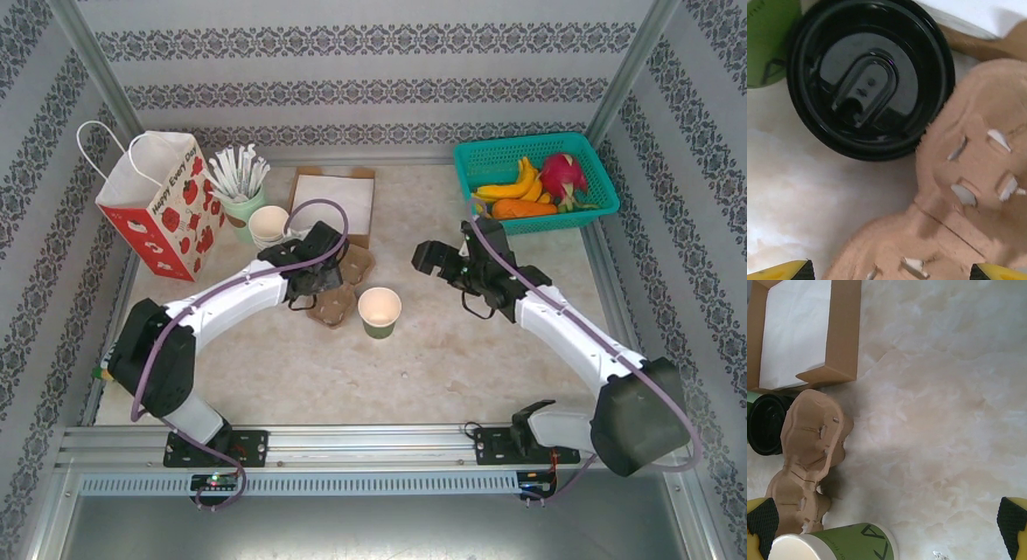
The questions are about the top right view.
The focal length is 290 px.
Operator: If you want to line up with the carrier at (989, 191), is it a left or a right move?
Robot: right
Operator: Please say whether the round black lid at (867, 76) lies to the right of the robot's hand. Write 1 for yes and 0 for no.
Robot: 0
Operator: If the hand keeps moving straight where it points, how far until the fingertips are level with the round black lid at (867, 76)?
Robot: 101 mm
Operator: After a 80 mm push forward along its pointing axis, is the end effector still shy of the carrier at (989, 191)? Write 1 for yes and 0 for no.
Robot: 1
